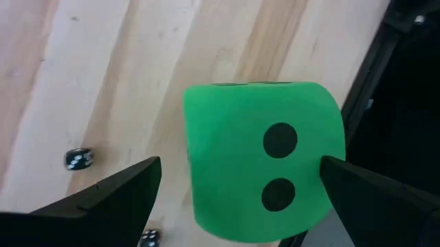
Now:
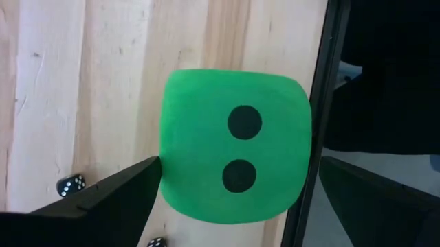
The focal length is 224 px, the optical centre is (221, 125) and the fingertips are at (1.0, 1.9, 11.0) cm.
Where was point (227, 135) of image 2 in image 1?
[262, 153]
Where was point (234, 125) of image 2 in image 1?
[269, 144]
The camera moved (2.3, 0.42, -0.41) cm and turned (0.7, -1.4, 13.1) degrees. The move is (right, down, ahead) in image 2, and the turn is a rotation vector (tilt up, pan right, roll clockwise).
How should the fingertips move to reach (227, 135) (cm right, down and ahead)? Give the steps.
Same point in image 1: (262, 153)
Lens distortion: small
With the camera's turn undone = (262, 153) rotated by (-0.7, 1.4, -13.1) degrees = (273, 145)
Parallax in x = 273 - 227 = 46 px
Pixels from centre = 273 - 221 = 52 px
Depth = (focal length · move right - pixels from centre · move ahead) / parallax = (224 · 2.3 - 52 · (-0.41)) / 46 = (515.2 - (-21.32)) / 46 = 536.52 / 46 = 11.7 cm
Right of the camera = (x - centre x) · depth / focal length = (227 - 221) · 11.7 / 224 = 0.3 cm
Down from the camera = (y - centre y) · depth / focal length = (135 - 125) · 11.7 / 224 = 0.5 cm
From the fingertips = (right, down, depth) - fingertips = (0.3, 0.5, 11.7) - (1.0, 1.9, 11.0) = (-0.7, -1.4, 0.7) cm
Between the fingers? maybe
